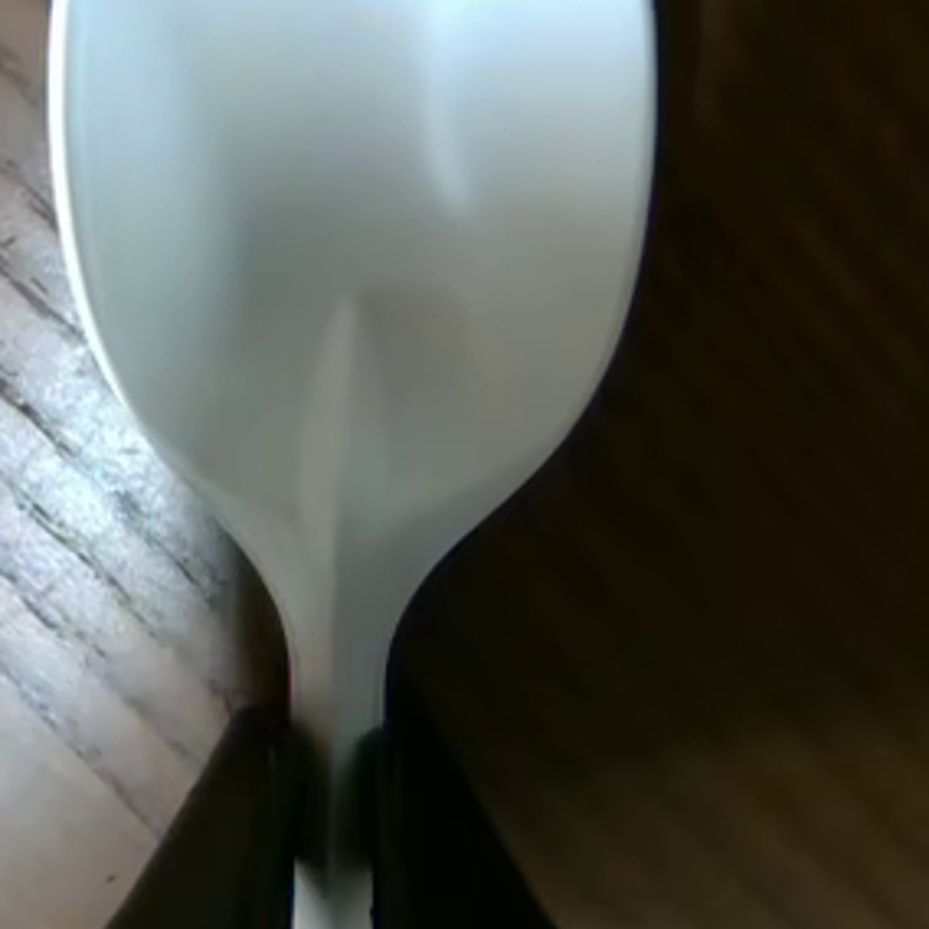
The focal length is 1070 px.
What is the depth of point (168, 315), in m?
0.081
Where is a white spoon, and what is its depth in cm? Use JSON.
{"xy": [354, 17], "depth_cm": 7.2}
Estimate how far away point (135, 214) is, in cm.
7.8
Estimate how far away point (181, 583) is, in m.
0.092
